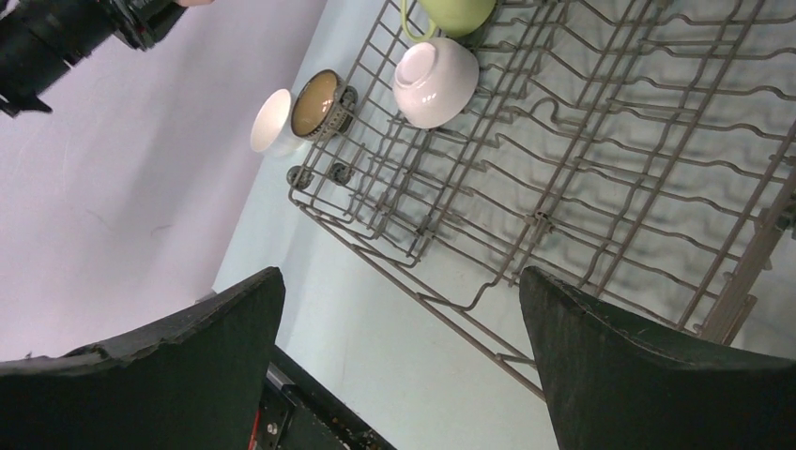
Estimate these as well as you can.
### On a round trip from its current spot to the yellow-green mug and back, does the gripper's return leg head left in the camera view?
1. no 2. yes
2

### Seen from the wrist camera, if the gripper carried a box over to the yellow-green mug, which way would the gripper move, right or left?
1. right 2. left
1

